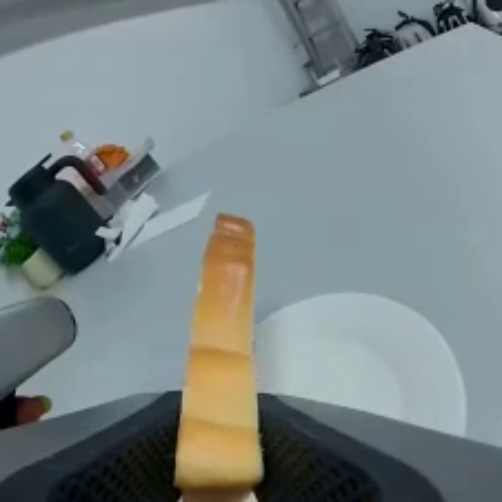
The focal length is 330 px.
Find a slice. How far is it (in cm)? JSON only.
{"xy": [216, 445], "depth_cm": 8.3}
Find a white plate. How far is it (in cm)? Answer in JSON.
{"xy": [349, 349], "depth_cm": 17.5}
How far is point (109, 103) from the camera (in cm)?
104.0
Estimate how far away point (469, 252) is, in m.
0.18
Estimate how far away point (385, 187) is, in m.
0.28
